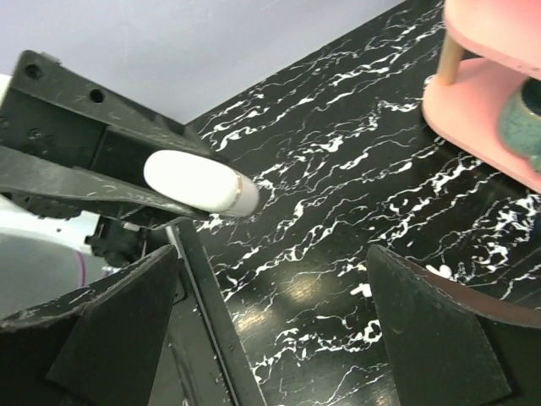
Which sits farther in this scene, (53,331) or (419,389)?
(419,389)

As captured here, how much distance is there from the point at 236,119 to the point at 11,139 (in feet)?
1.734

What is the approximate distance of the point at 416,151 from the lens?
0.552 metres

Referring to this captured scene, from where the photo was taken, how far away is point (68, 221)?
0.436 meters

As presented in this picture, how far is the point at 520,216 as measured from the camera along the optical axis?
0.467 metres

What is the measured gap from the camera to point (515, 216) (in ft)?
1.538

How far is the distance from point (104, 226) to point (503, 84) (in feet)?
2.135

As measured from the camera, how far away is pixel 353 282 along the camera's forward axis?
48.6 centimetres

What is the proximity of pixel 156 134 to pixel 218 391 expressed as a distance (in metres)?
0.420

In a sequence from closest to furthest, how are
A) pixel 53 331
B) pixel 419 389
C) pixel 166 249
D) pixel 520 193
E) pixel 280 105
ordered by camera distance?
pixel 53 331
pixel 419 389
pixel 166 249
pixel 520 193
pixel 280 105

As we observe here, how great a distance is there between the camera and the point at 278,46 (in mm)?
714

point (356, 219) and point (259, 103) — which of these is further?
point (259, 103)

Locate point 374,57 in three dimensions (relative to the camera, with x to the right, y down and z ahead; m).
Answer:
(0.203, -0.302, 0.666)

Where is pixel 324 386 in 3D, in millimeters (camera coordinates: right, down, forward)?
(67, 239, 438)

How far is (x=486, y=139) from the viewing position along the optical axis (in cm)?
49.7

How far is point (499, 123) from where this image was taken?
1.558 ft

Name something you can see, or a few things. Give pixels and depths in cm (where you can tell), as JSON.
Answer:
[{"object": "table", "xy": [338, 127], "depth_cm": 61.3}, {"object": "earbuds", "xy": [435, 271]}]

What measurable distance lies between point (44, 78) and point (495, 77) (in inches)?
24.61
